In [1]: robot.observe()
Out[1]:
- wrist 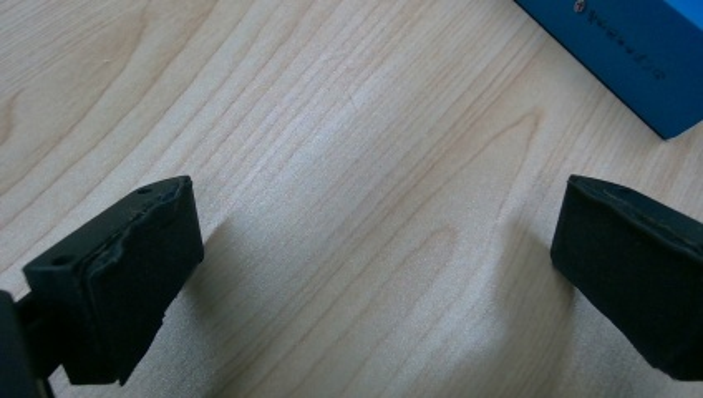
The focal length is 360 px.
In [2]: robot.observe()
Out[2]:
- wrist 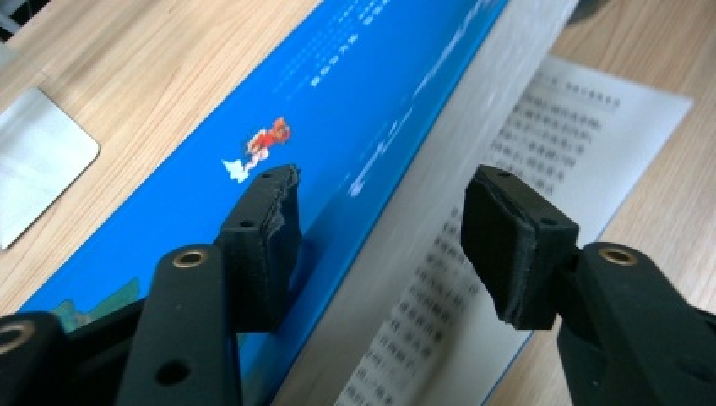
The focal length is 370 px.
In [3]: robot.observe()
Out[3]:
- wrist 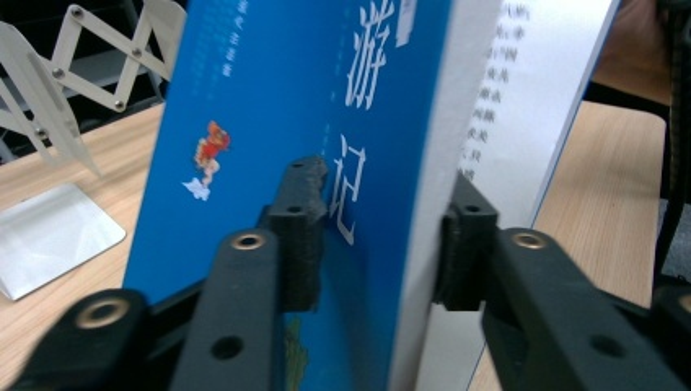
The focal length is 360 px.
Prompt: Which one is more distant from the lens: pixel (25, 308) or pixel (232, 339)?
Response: pixel (25, 308)

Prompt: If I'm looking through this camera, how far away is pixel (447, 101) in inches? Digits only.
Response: 2.9

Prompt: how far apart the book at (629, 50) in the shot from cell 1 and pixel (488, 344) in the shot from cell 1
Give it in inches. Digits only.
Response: 3.8

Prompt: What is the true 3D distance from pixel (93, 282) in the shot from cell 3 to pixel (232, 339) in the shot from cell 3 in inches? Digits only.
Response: 10.8

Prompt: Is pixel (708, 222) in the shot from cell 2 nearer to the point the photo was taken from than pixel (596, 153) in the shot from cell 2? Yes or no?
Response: Yes

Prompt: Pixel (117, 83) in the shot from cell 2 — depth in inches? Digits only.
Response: 10.7

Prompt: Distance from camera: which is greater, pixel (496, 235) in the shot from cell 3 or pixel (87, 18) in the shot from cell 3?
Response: pixel (87, 18) in the shot from cell 3

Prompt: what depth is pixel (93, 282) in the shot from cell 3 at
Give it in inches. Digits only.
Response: 10.3

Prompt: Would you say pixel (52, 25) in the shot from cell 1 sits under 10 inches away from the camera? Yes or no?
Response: Yes

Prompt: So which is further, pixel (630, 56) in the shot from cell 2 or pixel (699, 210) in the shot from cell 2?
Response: pixel (630, 56) in the shot from cell 2

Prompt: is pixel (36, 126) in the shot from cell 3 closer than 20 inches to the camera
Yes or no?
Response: Yes

